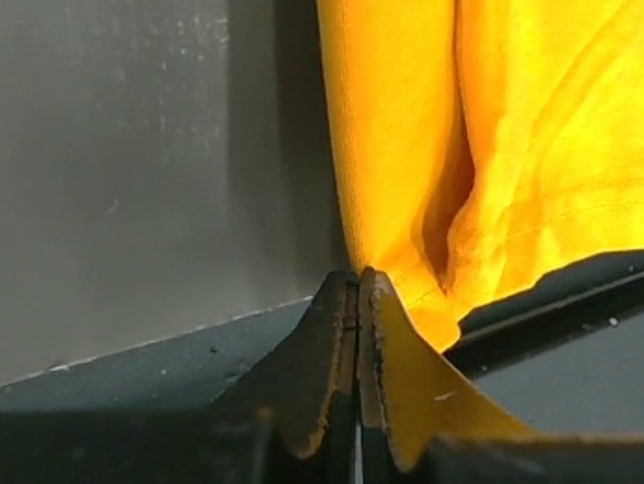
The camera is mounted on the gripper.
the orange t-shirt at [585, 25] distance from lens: 17.9 cm
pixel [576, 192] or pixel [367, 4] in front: Pixel [367, 4]
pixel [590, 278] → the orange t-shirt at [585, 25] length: 10.6 cm
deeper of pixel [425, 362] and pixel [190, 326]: Pixel [190, 326]
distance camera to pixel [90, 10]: 13.1 cm
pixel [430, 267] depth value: 16.6 cm
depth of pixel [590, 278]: 25.5 cm
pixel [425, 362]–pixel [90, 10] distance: 8.8 cm
